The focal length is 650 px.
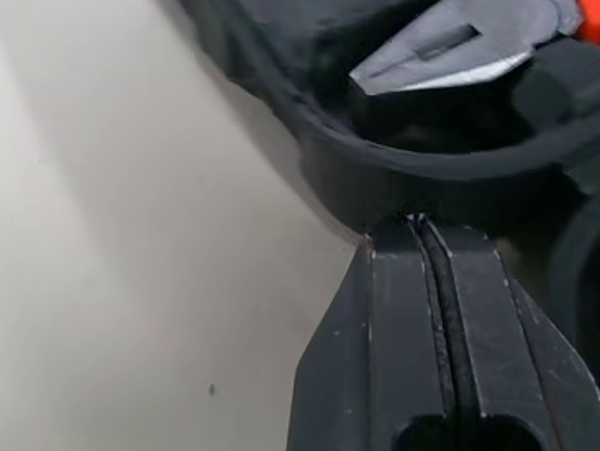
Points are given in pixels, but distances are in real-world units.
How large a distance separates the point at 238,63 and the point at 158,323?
4.8 cm

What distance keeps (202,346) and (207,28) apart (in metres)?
0.06

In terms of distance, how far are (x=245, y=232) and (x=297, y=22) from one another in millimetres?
38

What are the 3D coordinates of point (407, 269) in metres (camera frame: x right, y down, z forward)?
(0.013, 0.005, 0.077)

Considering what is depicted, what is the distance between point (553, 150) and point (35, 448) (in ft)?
0.29

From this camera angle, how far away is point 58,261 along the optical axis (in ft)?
0.37

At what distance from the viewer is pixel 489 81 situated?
4.28 inches

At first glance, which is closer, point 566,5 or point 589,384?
point 589,384

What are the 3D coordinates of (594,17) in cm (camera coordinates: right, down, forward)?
(5.6, -4.0, 11.6)

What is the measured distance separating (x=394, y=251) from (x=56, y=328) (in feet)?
0.19

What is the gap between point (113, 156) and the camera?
126 mm

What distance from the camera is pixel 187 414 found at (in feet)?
0.32

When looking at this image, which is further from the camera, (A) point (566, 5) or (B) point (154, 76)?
(B) point (154, 76)

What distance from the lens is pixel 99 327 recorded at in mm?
106

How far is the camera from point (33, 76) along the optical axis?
0.456 ft

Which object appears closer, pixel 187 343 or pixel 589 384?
pixel 589 384

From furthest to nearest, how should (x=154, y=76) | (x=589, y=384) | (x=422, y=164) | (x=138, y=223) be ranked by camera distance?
(x=154, y=76) → (x=138, y=223) → (x=422, y=164) → (x=589, y=384)

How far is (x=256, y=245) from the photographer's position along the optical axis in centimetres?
11.4

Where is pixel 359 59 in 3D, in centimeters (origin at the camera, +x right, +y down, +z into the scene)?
(1.1, -3.1, 11.8)

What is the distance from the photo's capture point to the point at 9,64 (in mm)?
141

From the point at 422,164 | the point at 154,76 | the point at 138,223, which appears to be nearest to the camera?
the point at 422,164

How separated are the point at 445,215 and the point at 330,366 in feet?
0.14

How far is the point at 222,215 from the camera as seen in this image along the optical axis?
118 mm
